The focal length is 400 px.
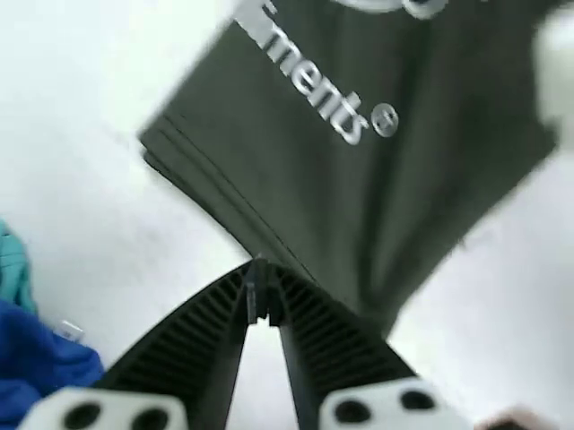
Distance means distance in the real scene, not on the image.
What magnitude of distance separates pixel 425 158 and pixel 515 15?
0.072 m

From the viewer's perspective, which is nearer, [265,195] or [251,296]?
[251,296]

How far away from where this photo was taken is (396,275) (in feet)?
0.691

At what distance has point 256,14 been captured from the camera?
0.647ft

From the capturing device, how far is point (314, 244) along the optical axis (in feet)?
0.705

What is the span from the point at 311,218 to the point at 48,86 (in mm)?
161

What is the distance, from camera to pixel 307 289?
11.4cm

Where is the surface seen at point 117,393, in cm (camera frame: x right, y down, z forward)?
(-3.1, 3.3, 7.5)

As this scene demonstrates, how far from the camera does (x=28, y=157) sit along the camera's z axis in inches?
9.17

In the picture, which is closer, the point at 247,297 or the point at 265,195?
the point at 247,297

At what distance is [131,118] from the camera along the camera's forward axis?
0.719 ft

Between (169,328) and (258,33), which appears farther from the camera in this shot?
(258,33)

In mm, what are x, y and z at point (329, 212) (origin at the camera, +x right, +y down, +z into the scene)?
(22, -1, 210)

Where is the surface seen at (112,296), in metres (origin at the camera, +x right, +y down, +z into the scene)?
(-0.103, 0.048, 0.241)

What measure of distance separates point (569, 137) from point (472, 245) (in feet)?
0.214

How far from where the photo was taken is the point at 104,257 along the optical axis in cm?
23.7

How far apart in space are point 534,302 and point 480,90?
0.351 ft

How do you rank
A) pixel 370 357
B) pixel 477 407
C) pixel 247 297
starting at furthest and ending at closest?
pixel 477 407
pixel 247 297
pixel 370 357

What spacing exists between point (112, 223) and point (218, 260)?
6.5cm

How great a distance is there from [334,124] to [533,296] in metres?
0.130

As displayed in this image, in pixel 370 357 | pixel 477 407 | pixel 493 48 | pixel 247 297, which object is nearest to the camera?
pixel 370 357

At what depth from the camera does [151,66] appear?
0.695 ft

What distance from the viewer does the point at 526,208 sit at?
195 millimetres
